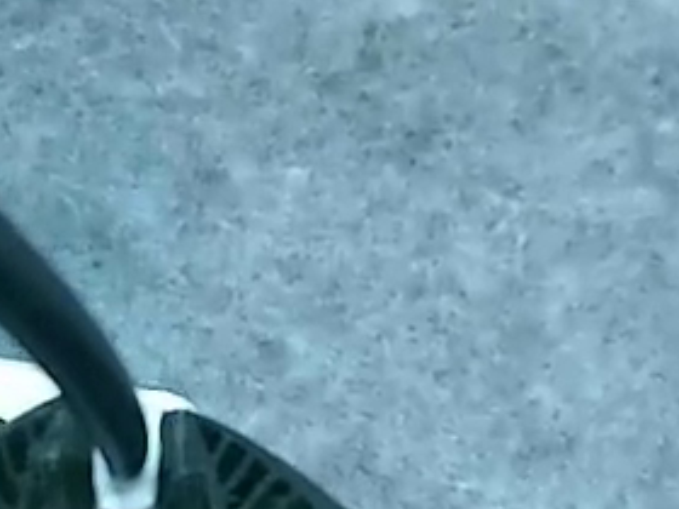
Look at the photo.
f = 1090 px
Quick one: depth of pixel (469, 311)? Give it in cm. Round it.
Roughly 18 cm.
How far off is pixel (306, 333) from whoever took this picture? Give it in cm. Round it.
Roughly 18 cm.
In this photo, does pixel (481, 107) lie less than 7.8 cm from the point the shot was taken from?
Nope.
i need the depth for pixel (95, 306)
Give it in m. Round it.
Roughly 0.18 m.
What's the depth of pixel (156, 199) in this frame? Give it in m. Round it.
Roughly 0.18 m.
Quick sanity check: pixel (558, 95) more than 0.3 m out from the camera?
Nope.
